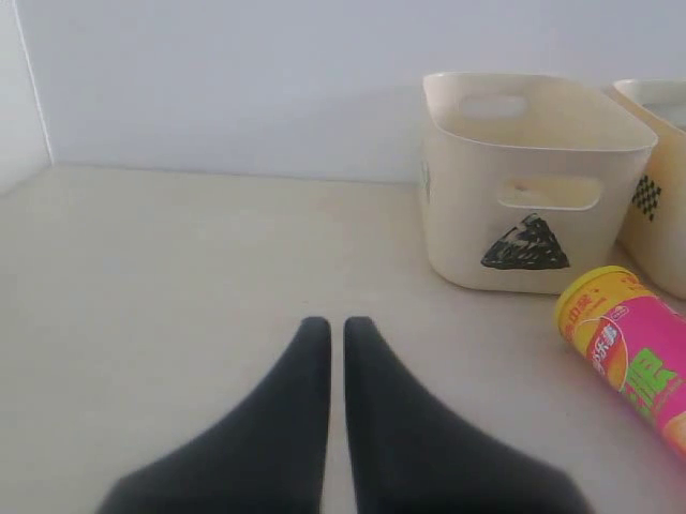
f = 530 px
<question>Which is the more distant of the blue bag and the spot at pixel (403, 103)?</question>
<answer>Not in view</answer>
